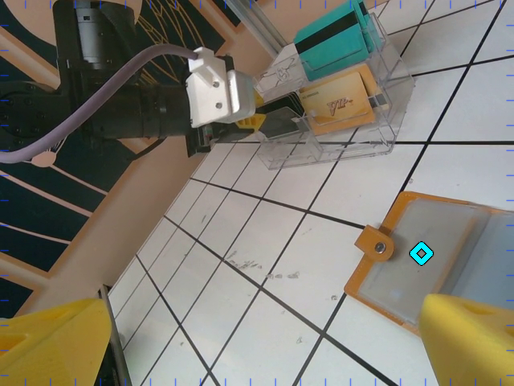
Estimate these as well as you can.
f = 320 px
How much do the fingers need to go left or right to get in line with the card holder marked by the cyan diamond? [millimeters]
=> 119 mm right.
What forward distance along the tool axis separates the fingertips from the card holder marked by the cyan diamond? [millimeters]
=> 122 mm.
